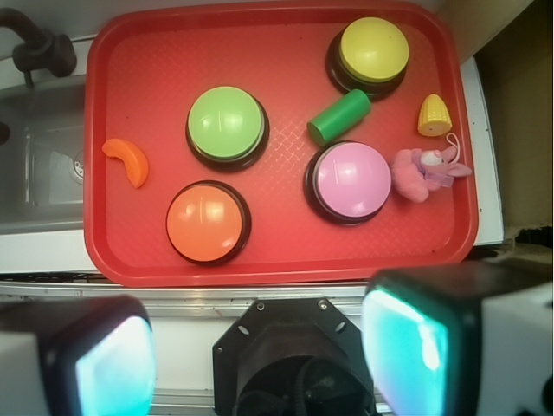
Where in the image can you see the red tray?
(112, 251)
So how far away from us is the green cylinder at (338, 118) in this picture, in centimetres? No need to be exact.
The depth of the green cylinder at (338, 118) is 28 cm.
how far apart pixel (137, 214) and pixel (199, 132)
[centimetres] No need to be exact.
The distance separating pixel (137, 214) and pixel (199, 132) is roughly 11 cm.
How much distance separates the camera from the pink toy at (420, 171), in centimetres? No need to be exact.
The pink toy at (420, 171) has a depth from the camera of 28 cm.
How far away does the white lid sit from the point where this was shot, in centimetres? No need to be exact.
The camera can't see the white lid from here.
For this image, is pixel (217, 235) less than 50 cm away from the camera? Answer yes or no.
yes
